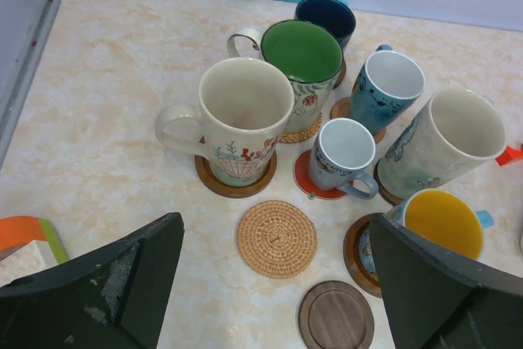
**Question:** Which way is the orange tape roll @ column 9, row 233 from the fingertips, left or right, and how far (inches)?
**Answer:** Left 10.1 inches

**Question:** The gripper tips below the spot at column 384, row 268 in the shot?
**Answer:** No

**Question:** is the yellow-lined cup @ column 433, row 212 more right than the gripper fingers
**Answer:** Yes

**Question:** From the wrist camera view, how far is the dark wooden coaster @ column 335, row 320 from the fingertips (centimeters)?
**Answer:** Approx. 27.2 centimeters

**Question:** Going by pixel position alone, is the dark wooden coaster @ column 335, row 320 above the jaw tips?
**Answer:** No

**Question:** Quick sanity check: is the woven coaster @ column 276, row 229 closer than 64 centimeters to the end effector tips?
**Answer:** Yes

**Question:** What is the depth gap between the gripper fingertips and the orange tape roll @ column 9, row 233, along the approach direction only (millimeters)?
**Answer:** Approx. 80 millimeters

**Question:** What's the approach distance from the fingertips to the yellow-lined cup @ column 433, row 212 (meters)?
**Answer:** Approx. 0.119 meters

